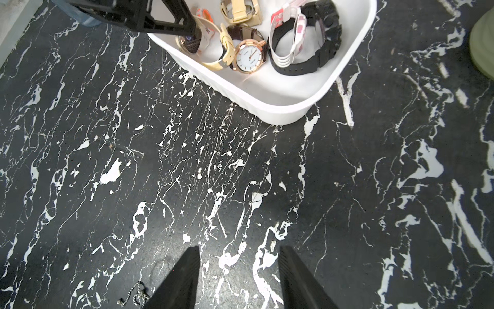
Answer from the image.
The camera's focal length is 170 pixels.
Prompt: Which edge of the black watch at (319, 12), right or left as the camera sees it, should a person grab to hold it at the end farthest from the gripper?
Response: right

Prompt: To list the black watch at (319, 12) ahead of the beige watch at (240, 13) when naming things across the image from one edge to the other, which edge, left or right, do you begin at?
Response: right

